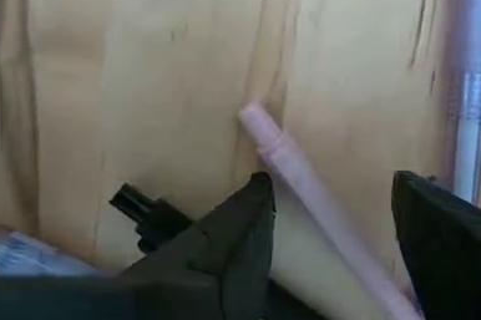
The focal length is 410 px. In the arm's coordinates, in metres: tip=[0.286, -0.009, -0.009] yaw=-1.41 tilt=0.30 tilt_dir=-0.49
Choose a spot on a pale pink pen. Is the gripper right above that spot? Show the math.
Pale pink pen: pixel (323, 218)
Going straight down, the gripper lands at: (331, 184)
Offset right in the image ~ -0.002 m
Offset up in the image ~ -0.009 m
Image right, in the arm's axes = (cos(yaw), sin(yaw)) = (cos(-1.41), sin(-1.41)) = (0.160, -0.987)
Image up, in the arm's axes = (-sin(yaw), cos(yaw)) = (0.987, 0.160)
Move = offset right * image right + offset up * image up = -0.002 * (0.160, -0.987) + (-0.009) * (0.987, 0.160) = (-0.009, 0.001) m
New position = tip + move = (0.286, -0.009) + (-0.009, 0.001) = (0.277, -0.008) m
Distance to move = sqrt((-0.009)**2 + 0.001**2) = 0.009 m
Lined up (within 0.02 m)? 0.009 < 0.02, so yes
